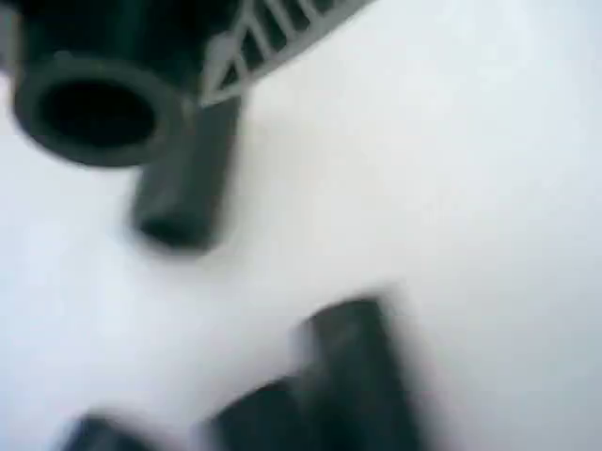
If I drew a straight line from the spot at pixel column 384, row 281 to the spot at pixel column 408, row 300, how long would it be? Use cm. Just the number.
1.7
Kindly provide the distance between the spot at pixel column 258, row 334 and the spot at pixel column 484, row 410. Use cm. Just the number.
14.0
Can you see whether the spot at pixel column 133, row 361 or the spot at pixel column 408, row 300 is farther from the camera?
spot at pixel column 133, row 361
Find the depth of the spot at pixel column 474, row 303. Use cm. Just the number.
22.4
